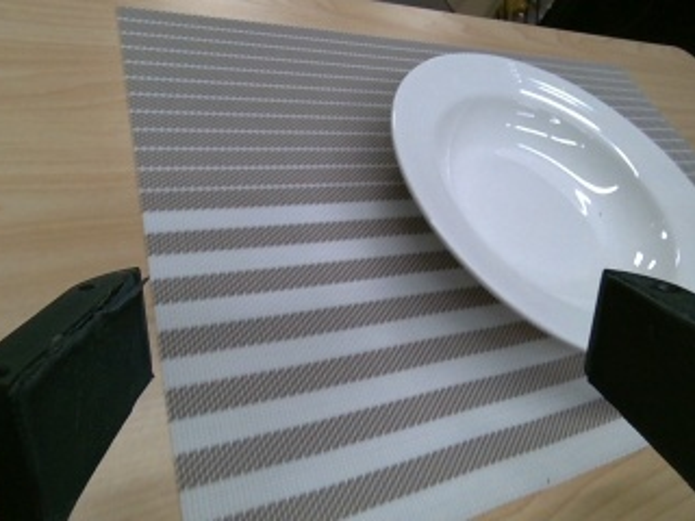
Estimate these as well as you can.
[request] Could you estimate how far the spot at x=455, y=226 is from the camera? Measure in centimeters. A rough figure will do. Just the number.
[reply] 21
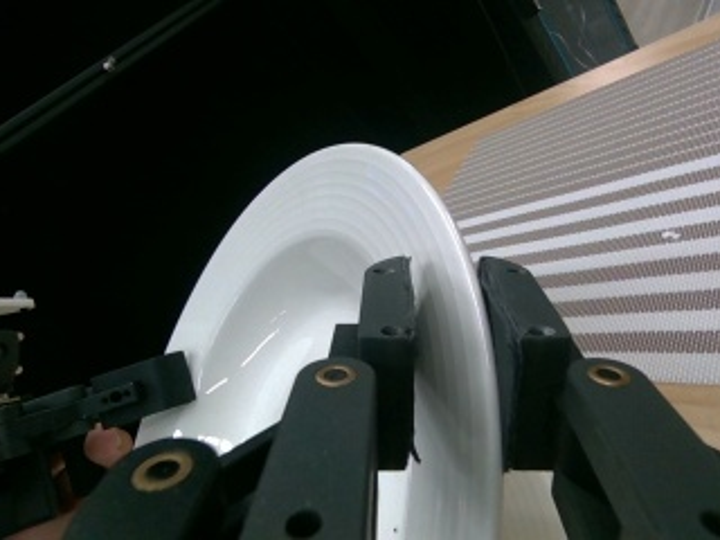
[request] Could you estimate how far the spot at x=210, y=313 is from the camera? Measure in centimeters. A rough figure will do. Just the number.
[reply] 23
